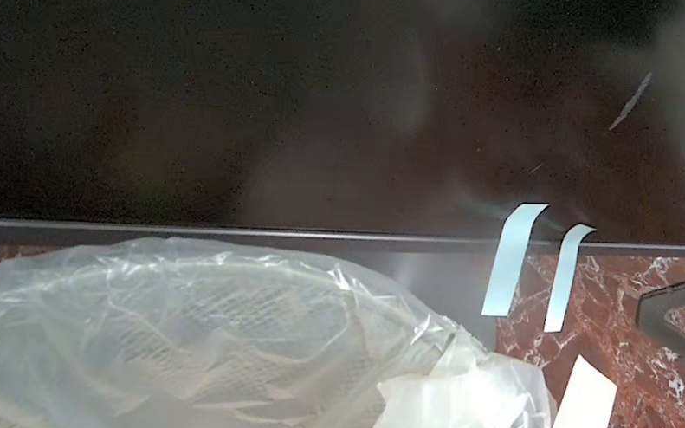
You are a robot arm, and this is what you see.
Q1. Find which of the spot at <335, 427> and the spot at <383, 34> lies farther from the camera.
A1. The spot at <335, 427> is the more distant one.

Q2. Distance, the spot at <481, 184> to the spot at <535, 152> (cm)?
A2. roughly 3.4 centimeters

Q3. Which is closer to the camera if you compare the spot at <219, 81> and the spot at <481, 184>?
A3. the spot at <219, 81>

Q4. What depth does the camera see the spot at <116, 110> at (cm)?
A4. It's about 22.9 centimeters away.

Q5. Find out if the spot at <535, 152> is farther than 57 centimeters from the camera
A5. No.

